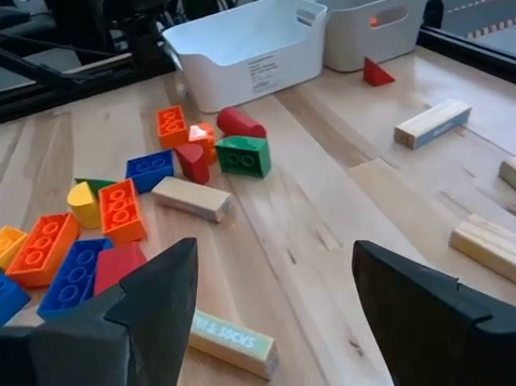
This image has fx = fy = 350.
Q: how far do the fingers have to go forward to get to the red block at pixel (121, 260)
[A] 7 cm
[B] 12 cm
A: B
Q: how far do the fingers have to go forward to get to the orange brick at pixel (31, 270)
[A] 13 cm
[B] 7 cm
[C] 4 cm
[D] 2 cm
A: A
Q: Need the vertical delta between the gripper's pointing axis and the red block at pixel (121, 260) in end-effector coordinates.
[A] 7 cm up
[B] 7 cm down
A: B
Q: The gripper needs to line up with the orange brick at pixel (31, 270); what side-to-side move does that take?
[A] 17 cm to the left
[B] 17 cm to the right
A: A
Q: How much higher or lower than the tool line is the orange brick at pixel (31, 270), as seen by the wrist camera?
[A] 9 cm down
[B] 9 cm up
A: A
